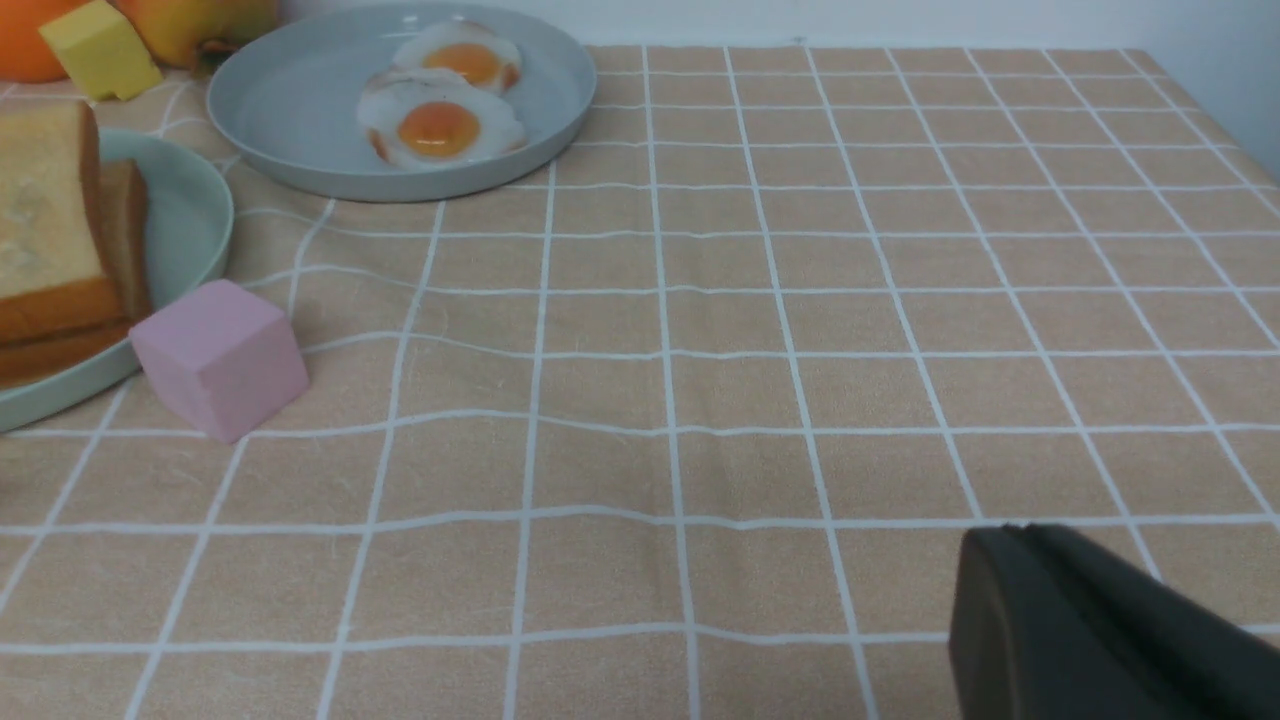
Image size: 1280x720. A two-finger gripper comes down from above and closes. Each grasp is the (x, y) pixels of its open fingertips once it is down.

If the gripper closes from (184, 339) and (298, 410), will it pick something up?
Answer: Yes

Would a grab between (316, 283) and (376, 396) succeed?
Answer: No

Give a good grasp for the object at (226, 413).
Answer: [[160, 432], [296, 331]]

